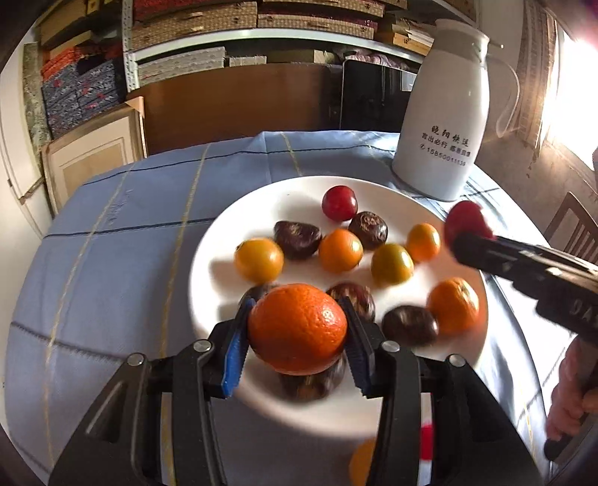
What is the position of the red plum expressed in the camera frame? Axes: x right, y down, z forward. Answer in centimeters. (4.4, -4.3, 22.6)
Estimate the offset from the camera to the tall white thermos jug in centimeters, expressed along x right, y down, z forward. (21.0, -16.6, 24.0)
